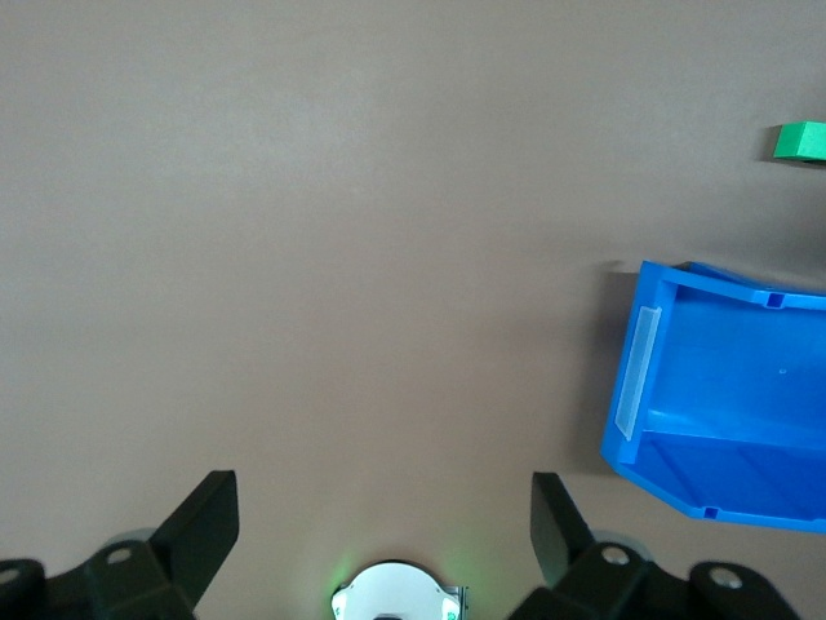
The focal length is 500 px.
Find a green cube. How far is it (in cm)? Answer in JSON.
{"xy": [799, 140], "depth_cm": 50.6}
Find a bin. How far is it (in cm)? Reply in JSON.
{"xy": [722, 388], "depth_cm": 61.9}
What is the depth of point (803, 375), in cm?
60.6
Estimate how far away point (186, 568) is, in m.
0.119
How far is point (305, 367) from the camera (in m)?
0.651
